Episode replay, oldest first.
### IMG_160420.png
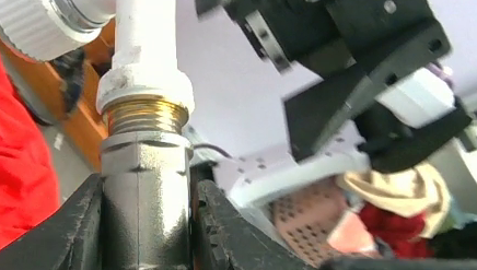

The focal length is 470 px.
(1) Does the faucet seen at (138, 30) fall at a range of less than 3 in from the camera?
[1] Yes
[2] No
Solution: [2]
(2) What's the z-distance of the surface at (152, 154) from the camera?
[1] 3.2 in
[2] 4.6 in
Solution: [2]
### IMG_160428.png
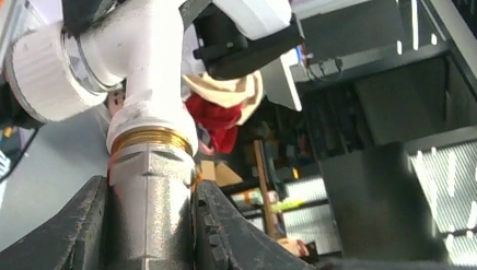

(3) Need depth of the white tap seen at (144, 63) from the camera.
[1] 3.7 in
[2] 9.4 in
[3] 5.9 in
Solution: [3]
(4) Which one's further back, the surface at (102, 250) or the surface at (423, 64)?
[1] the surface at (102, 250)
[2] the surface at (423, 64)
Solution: [2]
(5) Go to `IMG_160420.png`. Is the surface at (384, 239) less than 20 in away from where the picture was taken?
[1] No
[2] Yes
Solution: [1]
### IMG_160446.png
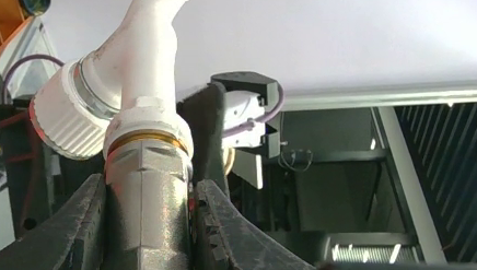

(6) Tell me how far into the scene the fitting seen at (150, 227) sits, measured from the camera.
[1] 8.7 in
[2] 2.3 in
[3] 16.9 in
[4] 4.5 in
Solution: [4]
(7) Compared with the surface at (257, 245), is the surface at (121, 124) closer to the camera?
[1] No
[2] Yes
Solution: [1]
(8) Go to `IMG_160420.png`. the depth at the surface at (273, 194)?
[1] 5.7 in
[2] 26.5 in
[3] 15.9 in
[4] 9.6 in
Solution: [2]
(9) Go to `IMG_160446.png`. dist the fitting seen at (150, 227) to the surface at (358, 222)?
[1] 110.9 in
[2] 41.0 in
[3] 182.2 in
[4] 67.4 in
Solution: [3]
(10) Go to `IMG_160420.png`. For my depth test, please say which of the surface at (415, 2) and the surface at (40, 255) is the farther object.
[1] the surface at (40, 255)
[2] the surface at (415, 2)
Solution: [2]
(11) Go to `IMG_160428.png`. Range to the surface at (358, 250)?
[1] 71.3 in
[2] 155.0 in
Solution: [2]
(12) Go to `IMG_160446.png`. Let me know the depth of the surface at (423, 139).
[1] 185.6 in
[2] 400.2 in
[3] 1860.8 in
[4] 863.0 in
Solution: [1]
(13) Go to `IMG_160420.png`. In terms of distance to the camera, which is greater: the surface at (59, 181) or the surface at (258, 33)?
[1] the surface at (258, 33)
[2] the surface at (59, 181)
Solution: [2]
